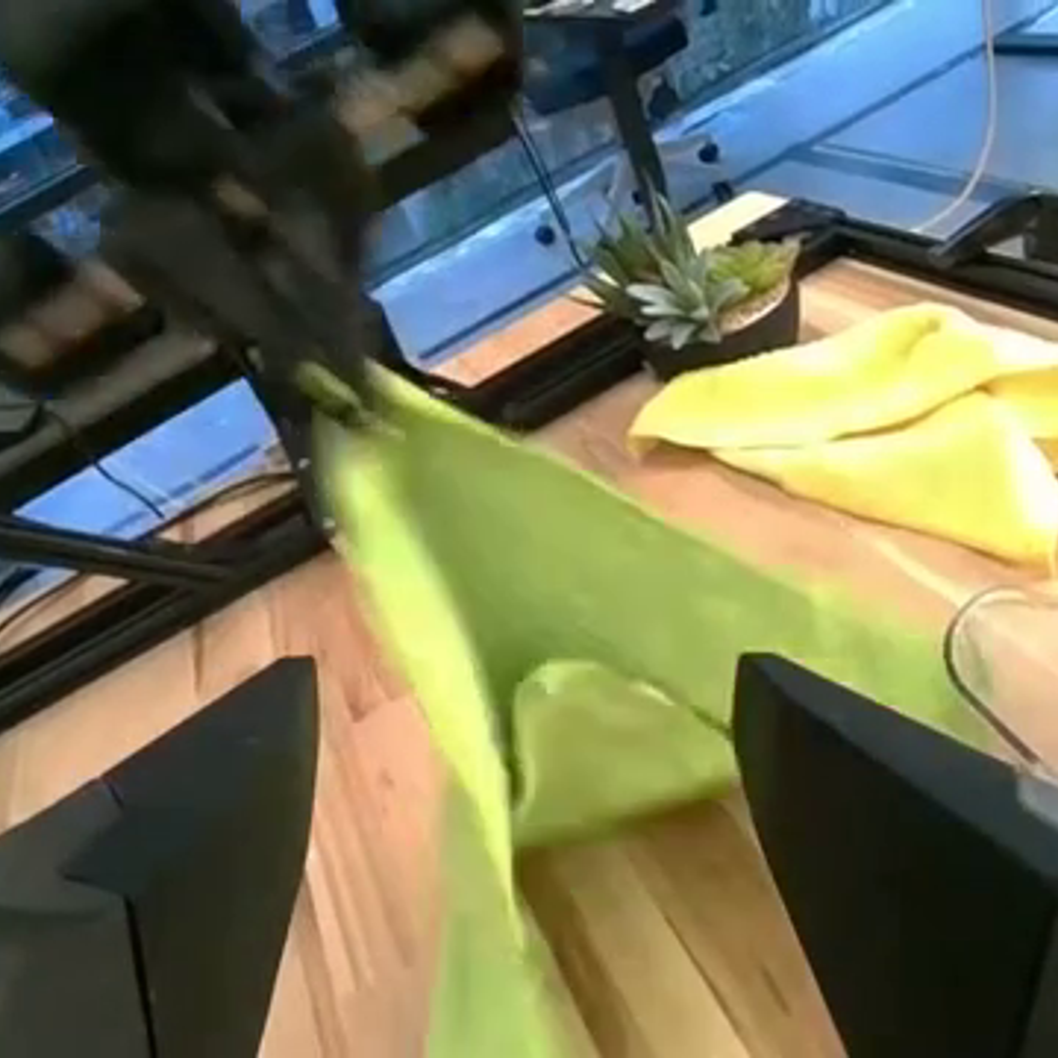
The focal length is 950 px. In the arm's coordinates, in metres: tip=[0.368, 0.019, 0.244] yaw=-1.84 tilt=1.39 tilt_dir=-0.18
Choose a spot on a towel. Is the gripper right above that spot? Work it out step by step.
Towel: pixel (915, 421)
Spot straight below the gripper: below the image
Offset right in the image ≈ 0.148 m
Offset up in the image ≈ 0.351 m
Image right, in the arm's axes = (cos(yaw), sin(yaw)) = (cos(-1.84), sin(-1.84)) = (-0.266, -0.964)
Image up, in the arm's axes = (-sin(yaw), cos(yaw)) = (0.964, -0.266)
Move = offset right * image right + offset up * image up = 0.148 * (-0.266, -0.964) + 0.351 * (0.964, -0.266) = (0.299, -0.236) m
New position = tip + move = (0.368, 0.019) + (0.299, -0.236) = (0.667, -0.217) m
Length of the move = sqrt(0.299^2 + (-0.236)^2) = 0.381 m
Lined up (within 0.02 m)? 0.381 >= 0.02, so no
